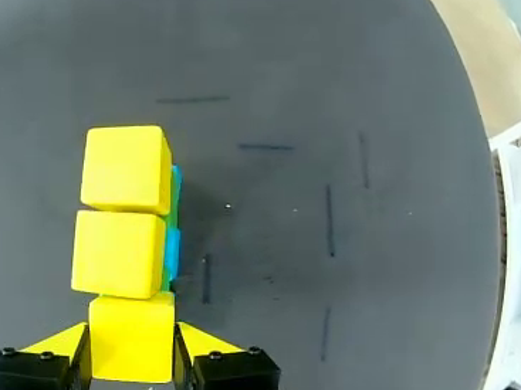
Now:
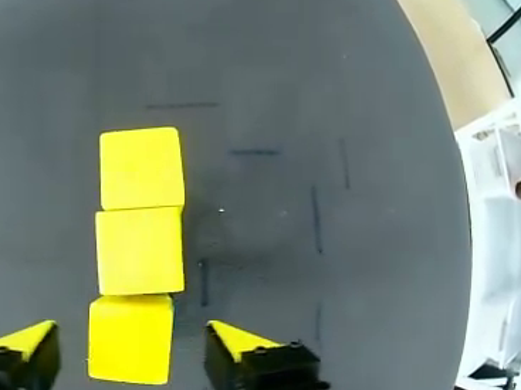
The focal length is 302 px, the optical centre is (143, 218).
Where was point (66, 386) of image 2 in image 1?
hidden
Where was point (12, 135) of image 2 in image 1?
[32, 130]
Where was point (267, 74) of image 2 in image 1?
[284, 66]
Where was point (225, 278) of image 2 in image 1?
[229, 276]
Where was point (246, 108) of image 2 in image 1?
[260, 102]
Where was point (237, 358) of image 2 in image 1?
[192, 361]
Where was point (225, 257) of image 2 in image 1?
[230, 254]
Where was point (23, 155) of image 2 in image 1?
[42, 149]
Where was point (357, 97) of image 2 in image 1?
[380, 90]
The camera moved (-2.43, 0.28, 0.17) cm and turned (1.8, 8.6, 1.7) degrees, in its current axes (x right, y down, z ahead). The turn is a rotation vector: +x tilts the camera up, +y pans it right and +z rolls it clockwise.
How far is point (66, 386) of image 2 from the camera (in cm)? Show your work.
Match in image 1: hidden, so can't triangulate
Estimated depth ≈ 18.5 cm
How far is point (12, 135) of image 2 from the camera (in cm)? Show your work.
Match in image 1: (32, 130)
Lens distortion: too large to triangulate
Estimated depth ≈ 21.2 cm
